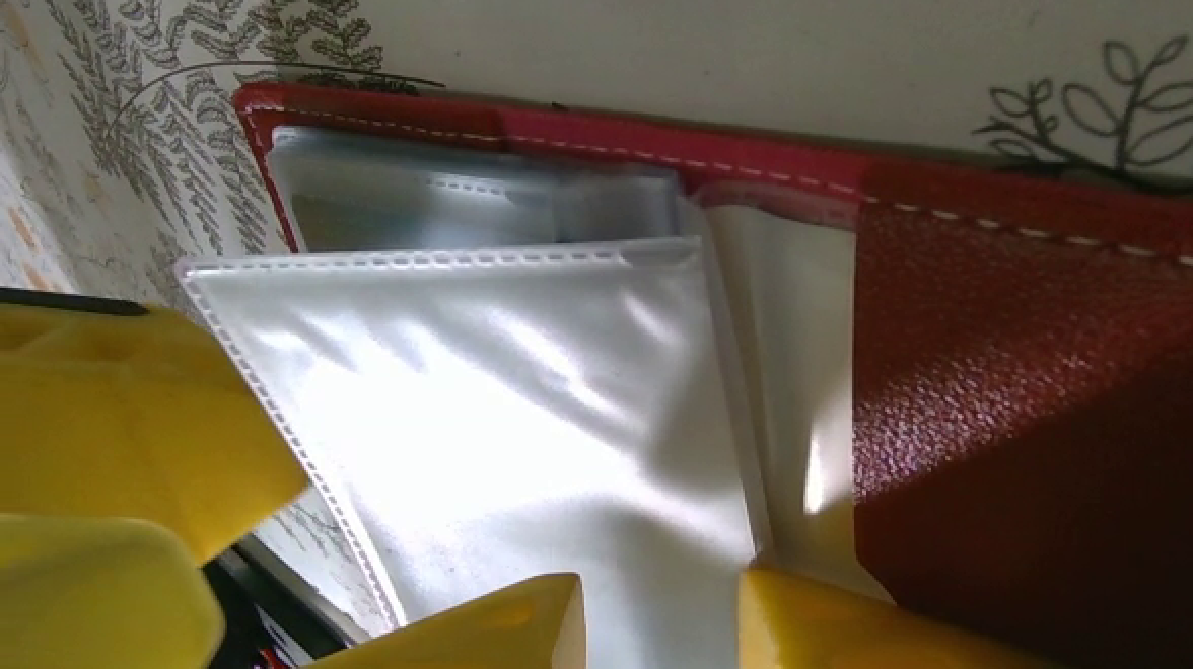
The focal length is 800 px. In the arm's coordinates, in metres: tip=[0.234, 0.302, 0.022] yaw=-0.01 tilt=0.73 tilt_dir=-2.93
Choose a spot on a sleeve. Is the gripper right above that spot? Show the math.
Sleeve: at (506, 410)
Going straight down, the gripper lands at: (691, 582)
Error right in the picture: about -0.025 m
Error up in the picture: about 0.018 m
Picture right, in the arm's axes = (cos(yaw), sin(yaw)) = (cos(-0.01), sin(-0.01)) = (1.000, -0.010)
Picture up, in the arm's axes = (-sin(yaw), cos(yaw)) = (0.010, 1.000)
Move = error right * picture right + error up * picture up = -0.025 * (1.000, -0.010) + 0.018 * (0.010, 1.000) = (-0.025, 0.018) m
Target = tip + move = (0.234, 0.302) + (-0.025, 0.018) = (0.209, 0.320) m
Distance to move = sqrt((-0.025)^2 + 0.018^2) = 0.031 m
Lined up (within 0.02 m)? 0.031 >= 0.02, so no
